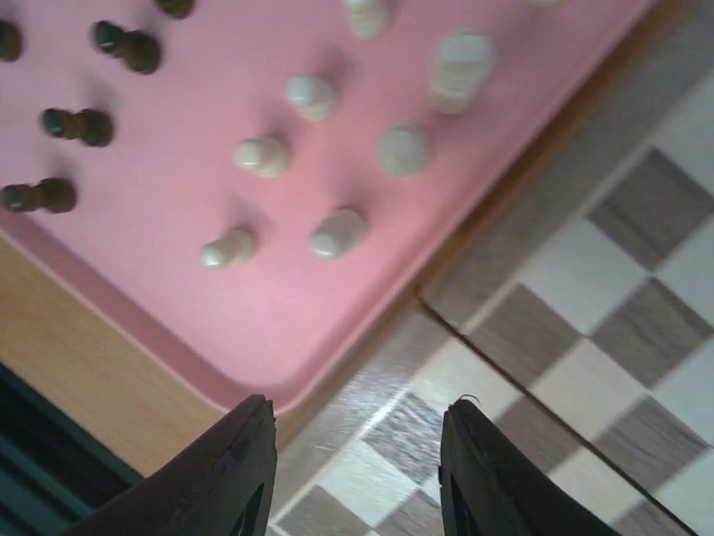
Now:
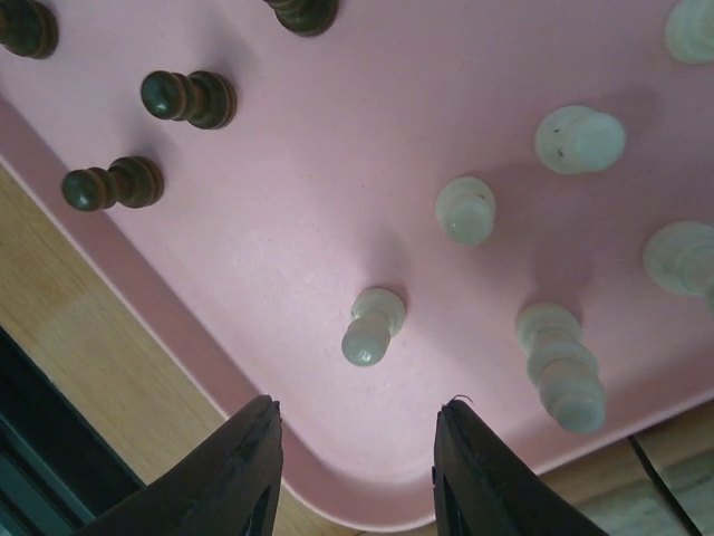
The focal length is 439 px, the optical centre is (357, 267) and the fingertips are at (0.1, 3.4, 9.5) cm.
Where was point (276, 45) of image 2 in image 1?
[130, 84]
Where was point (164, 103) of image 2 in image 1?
[58, 127]
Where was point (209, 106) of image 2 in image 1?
[93, 128]
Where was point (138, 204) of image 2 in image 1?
[60, 209]
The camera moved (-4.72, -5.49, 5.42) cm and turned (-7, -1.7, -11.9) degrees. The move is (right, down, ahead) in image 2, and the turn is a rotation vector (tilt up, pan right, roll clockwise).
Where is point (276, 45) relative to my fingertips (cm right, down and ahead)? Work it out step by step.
In image 1: (130, 84)
Lens distortion: small
Without the rotation = (130, 84) rotated by (7, 1.7, 11.9) degrees = (182, -24)
Parallax in x = 182 - 276 = -94 px
Pixels from centre = 182 - 357 = -175 px
Depth = (focal length * move right - pixels from centre * move ahead) / parallax = (439 * (-4.72) - (-175) * 5.42) / (-94) = (-2072.08 - (-948.5)) / (-94) = -1123.58 / (-94) = 12.0 cm
Right of the camera = (x - centre x) * depth / focal length = (276 - 357) * 12.0 / 439 = -2.2 cm
Down from the camera = (y - centre y) * depth / focal length = (45 - 267) * 12.0 / 439 = -6.1 cm
From the fingertips = (right, down, depth) - fingertips = (-2.2, -6.1, 12.0) - (0.1, 3.4, 9.5) = (-2.3, -9.5, 2.5) cm
If I closed now, would that point be between the fingertips? no
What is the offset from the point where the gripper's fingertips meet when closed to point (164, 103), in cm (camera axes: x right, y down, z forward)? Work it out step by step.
In image 1: (58, 127)
Lens distortion: small
Without the rotation = (58, 127) rotated by (7, 1.7, 11.9) degrees = (102, 8)
Parallax in y = 8 - 103 = -95 px
Pixels from centre = 8 - 267 = -259 px
Depth = (focal length * move down - pixels from centre * move ahead) / parallax = (439 * (-5.49) - (-259) * 5.42) / (-95) = (-2410.11 - (-1403.78)) / (-95) = -1006.33 / (-95) = 10.6 cm
Right of the camera = (x - centre x) * depth / focal length = (164 - 357) * 10.6 / 439 = -4.7 cm
Down from the camera = (y - centre y) * depth / focal length = (103 - 267) * 10.6 / 439 = -4.0 cm
From the fingertips = (right, down, depth) - fingertips = (-4.7, -4.0, 10.6) - (0.1, 3.4, 9.5) = (-4.8, -7.4, 1.1) cm
If I closed now, would that point be between the fingertips? no
